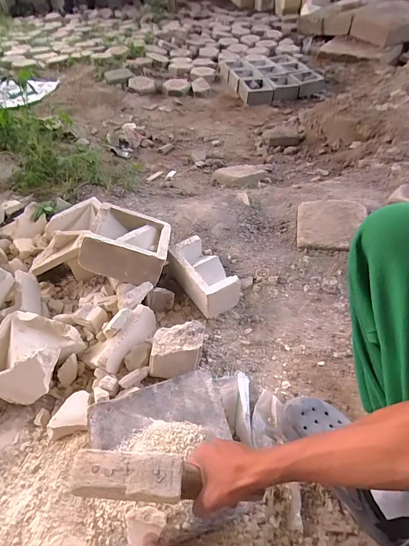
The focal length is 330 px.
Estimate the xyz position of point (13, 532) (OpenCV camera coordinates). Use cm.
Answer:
(-29.3, 39.7, 50.5)

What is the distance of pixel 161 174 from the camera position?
1.66 meters

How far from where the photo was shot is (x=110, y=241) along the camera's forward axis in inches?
30.42

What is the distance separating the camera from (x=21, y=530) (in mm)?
504

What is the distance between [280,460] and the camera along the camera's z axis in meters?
0.39

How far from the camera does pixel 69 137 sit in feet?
5.54

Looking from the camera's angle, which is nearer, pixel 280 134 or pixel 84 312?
pixel 84 312

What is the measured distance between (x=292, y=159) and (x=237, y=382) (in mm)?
1374

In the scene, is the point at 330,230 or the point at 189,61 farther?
the point at 189,61

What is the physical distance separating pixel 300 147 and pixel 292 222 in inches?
38.72

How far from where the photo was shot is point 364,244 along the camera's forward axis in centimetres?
39.8

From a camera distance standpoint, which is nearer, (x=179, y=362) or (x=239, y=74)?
(x=179, y=362)

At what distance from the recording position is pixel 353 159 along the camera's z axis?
4.997 feet

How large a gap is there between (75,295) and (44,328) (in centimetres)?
20.8

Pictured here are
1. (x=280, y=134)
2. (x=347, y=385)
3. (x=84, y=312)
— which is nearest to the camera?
(x=347, y=385)

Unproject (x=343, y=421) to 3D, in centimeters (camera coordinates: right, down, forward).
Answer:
(25.0, 26.8, 59.4)

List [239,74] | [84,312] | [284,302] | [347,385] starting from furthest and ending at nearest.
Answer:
[239,74], [284,302], [84,312], [347,385]

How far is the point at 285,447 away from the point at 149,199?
3.195 feet

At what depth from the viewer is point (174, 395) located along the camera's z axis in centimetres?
62.9

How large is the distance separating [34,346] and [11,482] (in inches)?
9.52

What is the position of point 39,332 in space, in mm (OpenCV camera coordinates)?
(-358, 129, 714)

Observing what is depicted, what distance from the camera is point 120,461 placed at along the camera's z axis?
16.26 inches
